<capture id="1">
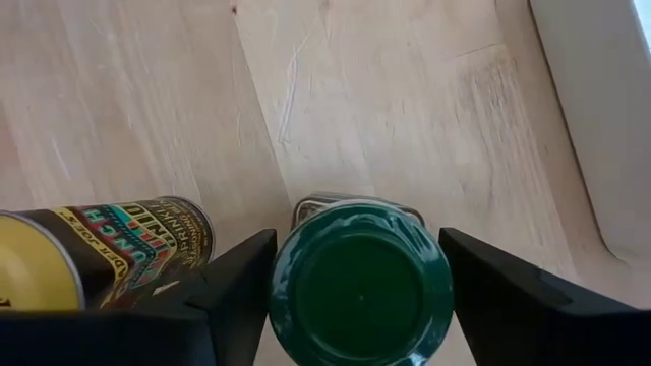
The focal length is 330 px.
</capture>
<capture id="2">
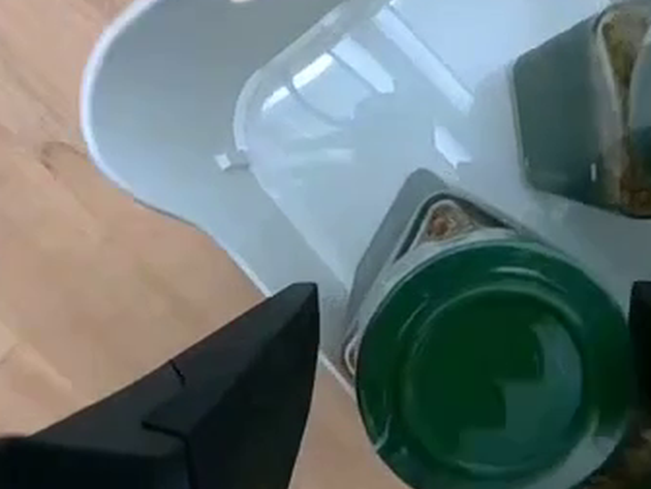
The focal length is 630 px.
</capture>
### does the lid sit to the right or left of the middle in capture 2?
right

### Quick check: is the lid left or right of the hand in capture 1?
left

